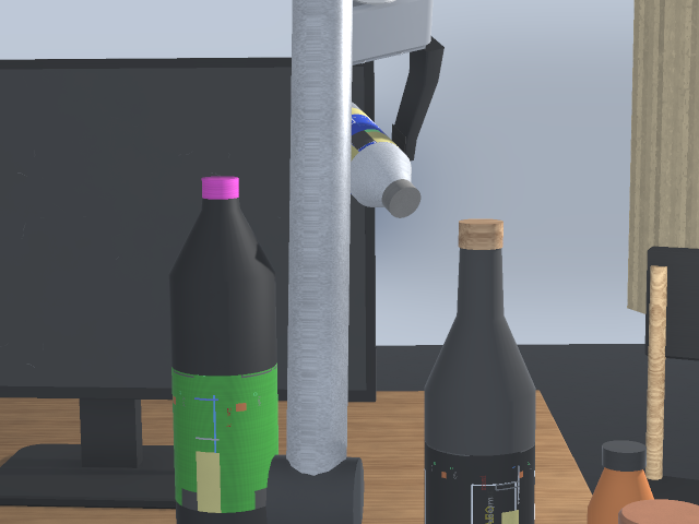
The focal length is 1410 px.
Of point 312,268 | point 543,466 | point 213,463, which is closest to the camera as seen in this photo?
point 312,268

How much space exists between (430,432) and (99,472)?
516mm

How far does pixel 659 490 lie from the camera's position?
7.542 ft

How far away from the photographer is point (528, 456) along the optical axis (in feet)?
3.104

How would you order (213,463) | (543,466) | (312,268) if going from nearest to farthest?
(312,268)
(213,463)
(543,466)

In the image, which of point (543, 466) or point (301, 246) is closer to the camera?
point (301, 246)

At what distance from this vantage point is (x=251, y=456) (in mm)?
1154

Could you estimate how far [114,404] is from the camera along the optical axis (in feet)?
4.484

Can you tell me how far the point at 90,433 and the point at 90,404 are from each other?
0.030m

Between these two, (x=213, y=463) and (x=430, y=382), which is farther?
(x=213, y=463)

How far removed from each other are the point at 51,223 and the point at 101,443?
0.222 meters

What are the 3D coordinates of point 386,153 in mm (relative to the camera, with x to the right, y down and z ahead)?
(31, -91, 1177)

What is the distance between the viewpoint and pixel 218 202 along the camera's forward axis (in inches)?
44.96

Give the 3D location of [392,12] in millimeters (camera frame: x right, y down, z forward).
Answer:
(34, -197, 1111)

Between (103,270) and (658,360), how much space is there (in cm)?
124.5

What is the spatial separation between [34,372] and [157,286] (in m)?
0.150

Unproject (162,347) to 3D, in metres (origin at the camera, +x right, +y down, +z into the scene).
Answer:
(-0.179, 0.082, 1.343)

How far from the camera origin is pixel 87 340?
4.423 ft

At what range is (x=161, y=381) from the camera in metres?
1.349

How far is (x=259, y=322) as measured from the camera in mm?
1143

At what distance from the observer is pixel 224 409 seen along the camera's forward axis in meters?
1.140

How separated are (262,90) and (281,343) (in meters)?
0.239
